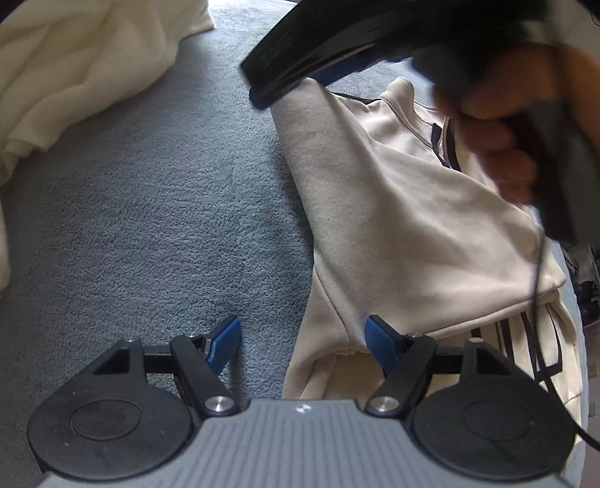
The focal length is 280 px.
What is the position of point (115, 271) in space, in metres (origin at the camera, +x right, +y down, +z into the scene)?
(-0.109, 0.008, 0.137)

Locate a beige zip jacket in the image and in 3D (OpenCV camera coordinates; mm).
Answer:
(393, 211), at (65, -33, 190)

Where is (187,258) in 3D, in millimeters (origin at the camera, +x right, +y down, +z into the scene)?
(-68, 1, 157)

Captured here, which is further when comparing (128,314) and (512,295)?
(512,295)

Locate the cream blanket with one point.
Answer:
(74, 68)

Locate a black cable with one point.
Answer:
(536,292)

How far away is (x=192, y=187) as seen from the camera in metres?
0.178

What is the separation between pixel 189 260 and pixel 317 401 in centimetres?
12.4

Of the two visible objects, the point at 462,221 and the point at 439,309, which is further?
the point at 462,221

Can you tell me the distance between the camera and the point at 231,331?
0.122 metres

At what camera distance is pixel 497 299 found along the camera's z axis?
0.207 meters

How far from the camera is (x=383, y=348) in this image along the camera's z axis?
10.8 cm

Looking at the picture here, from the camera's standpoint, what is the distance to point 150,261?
0.484ft

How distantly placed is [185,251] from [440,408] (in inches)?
5.99

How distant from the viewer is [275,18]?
0.375 m

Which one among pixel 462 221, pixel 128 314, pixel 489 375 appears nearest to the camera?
pixel 489 375

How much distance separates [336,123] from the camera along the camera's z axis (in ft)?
0.611

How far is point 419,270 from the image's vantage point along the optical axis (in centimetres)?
19.1

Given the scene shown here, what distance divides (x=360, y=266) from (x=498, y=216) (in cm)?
25.3

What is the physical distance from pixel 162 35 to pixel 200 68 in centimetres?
6.1
